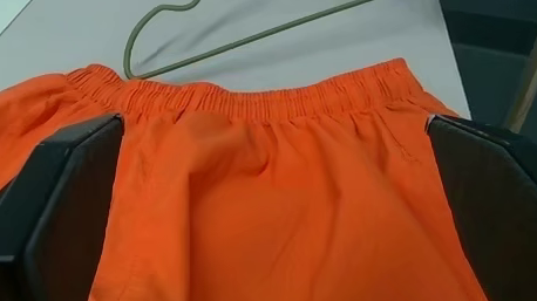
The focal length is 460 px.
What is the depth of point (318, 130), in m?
0.260
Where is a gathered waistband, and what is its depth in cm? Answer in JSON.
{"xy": [366, 88], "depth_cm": 27.9}
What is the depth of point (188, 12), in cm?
38.8
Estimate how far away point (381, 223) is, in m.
0.207
